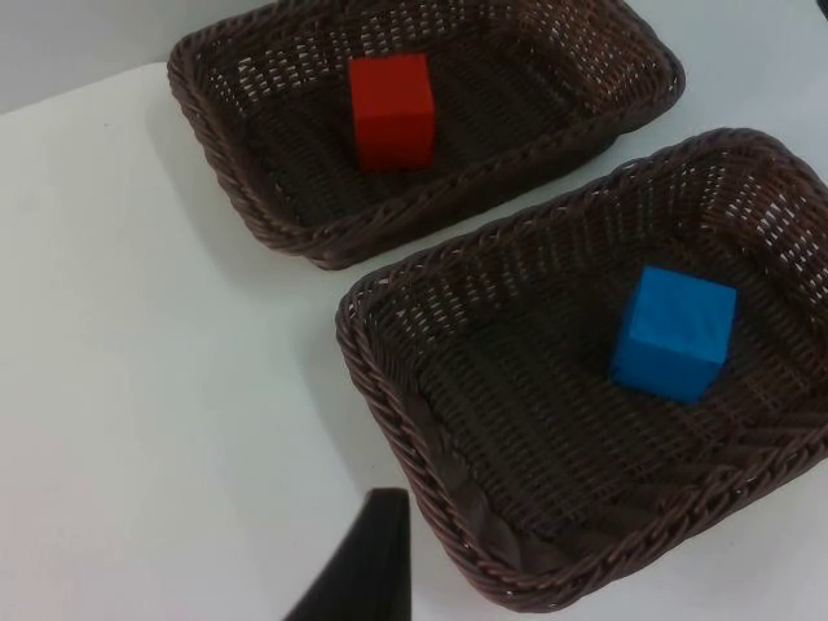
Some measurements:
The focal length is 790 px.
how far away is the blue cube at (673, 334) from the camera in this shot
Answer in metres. Roughly 0.413 m.
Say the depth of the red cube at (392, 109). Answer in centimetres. Roughly 48.3 cm.
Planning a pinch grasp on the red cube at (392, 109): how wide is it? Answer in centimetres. Roughly 4.9 cm.
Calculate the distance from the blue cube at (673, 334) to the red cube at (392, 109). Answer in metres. Roughly 0.213 m.
